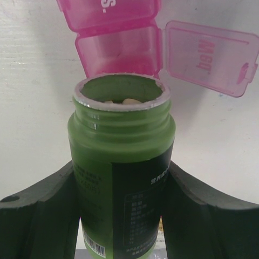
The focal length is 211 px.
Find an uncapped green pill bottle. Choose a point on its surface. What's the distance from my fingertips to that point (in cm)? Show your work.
Where the fingertips would meet: at (121, 157), depth ~ 14.9 cm
Uncapped green pill bottle: at (121, 162), depth ~ 8.3 cm
Forward = object depth - fingertip depth = 8.3 - 14.9 = -6.6 cm
Right of the fingertips ~ 0.1 cm
Down from the fingertips ~ -0.6 cm
Total distance = sqrt(forward**2 + right**2 + down**2) = sqrt((-6.6)**2 + 0.1**2 + (-0.6)**2) = 6.6 cm
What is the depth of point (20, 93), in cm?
14.3
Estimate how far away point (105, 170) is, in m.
0.085
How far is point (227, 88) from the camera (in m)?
0.089
